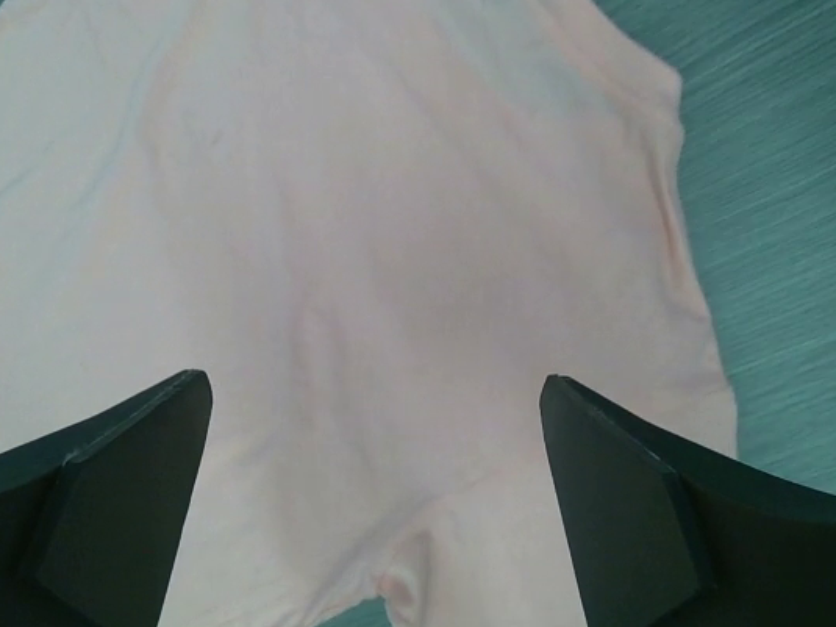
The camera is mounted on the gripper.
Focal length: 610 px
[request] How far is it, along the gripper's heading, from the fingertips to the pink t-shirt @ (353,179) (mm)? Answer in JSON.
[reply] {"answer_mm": 196}
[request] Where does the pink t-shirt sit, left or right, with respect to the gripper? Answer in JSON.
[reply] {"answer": "left"}
